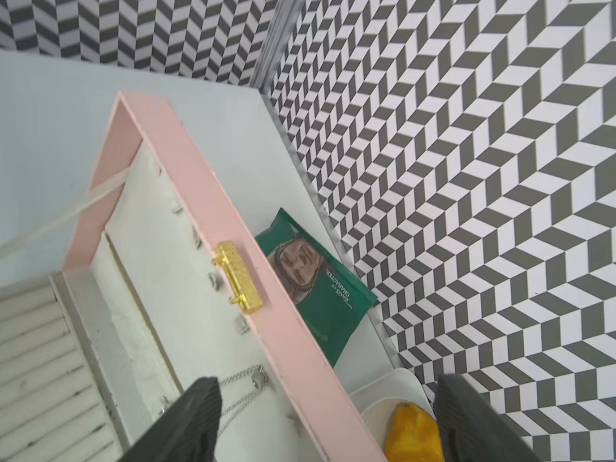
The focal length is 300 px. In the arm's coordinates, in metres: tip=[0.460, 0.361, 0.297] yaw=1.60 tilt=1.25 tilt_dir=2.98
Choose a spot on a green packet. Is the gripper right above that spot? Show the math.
Green packet: pixel (315, 291)
Where the gripper would land: (165, 459)
Offset right in the picture ~ 0.154 m
Offset up in the picture ~ 0.192 m
Picture right, in the arm's axes = (cos(yaw), sin(yaw)) = (cos(1.60), sin(1.60)) = (-0.029, 1.000)
Picture up, in the arm's axes = (-sin(yaw), cos(yaw)) = (-1.000, -0.029)
Move = offset right * picture right + offset up * picture up = 0.154 * (-0.029, 1.000) + 0.192 * (-1.000, -0.029) = (-0.196, 0.148) m
New position = tip + move = (0.460, 0.361) + (-0.196, 0.148) = (0.264, 0.509) m
Distance to move = sqrt((-0.196)**2 + 0.148**2) = 0.246 m
Lined up (within 0.02 m)? 0.246 >= 0.02, so no
